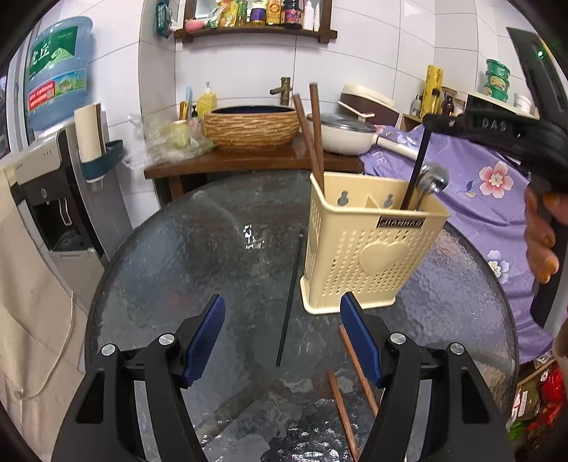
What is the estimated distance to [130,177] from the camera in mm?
684

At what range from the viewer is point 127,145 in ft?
1.959

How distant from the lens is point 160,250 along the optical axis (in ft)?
1.099

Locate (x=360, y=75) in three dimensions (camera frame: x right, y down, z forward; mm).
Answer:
(415, -888, 880)

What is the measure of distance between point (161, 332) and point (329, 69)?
48.83 inches

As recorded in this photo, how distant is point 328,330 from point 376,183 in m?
0.182

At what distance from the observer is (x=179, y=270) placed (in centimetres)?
30.5

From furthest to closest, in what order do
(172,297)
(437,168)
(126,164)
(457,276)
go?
1. (126,164)
2. (457,276)
3. (172,297)
4. (437,168)

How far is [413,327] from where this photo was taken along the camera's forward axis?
9.62 inches

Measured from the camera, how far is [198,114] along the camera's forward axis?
2.755 feet

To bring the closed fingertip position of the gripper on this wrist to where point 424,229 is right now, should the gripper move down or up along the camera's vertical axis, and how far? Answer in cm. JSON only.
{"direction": "up", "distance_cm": 4.5}

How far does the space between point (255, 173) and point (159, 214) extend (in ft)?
0.943

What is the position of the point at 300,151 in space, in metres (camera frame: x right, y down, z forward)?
(0.064, -0.326, 0.759)

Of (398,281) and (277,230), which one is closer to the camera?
(398,281)

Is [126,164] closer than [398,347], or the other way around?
[398,347]

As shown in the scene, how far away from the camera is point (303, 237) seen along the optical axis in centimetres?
38.0

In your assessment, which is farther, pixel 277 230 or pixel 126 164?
pixel 126 164

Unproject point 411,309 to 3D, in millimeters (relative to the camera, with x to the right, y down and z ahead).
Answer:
(188, 103, 269)

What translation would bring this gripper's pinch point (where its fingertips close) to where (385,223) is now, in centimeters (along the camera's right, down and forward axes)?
(8.8, -4.8, 4.3)

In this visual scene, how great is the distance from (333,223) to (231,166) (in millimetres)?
597

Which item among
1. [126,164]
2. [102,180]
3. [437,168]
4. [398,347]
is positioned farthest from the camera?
[126,164]

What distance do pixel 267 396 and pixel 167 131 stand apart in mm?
826

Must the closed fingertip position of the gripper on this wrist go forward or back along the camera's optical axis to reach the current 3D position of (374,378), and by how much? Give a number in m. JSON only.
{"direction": "back", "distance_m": 0.067}

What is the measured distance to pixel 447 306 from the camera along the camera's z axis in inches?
10.53

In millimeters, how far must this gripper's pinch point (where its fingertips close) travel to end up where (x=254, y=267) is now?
197

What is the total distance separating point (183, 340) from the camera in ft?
0.249

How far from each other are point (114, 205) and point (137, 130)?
309 millimetres
